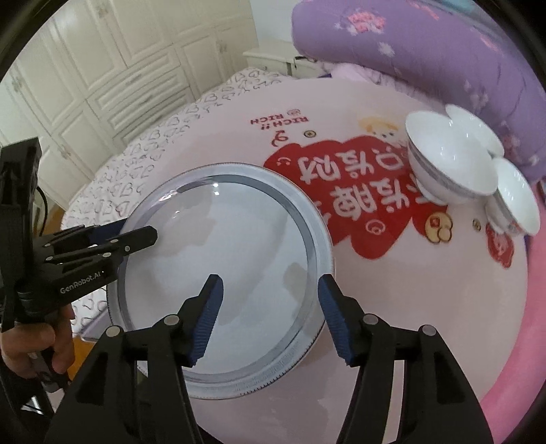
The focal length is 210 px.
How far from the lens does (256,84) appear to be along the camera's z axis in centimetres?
112.8

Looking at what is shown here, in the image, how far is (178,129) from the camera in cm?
107.5

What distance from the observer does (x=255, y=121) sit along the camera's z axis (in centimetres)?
29.8

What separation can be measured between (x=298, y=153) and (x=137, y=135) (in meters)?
1.756

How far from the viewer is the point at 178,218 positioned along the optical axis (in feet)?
0.645

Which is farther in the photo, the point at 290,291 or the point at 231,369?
the point at 290,291

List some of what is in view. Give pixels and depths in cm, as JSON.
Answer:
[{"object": "table", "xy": [392, 307], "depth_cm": 15.1}]

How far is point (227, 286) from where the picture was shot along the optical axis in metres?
0.172

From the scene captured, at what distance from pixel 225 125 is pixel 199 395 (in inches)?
13.38

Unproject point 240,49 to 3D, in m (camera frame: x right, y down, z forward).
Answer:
(-0.257, -1.619, 1.424)

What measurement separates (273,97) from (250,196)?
25.4cm

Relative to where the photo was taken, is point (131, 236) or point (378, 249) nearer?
point (131, 236)

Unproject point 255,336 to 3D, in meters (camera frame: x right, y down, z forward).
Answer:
(-0.010, 0.083, 0.142)

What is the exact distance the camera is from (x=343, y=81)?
34.3cm

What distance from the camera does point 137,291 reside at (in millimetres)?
161

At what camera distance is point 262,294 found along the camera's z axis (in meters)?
0.162

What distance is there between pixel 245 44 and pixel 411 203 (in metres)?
2.080

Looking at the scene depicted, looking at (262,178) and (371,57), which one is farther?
(371,57)
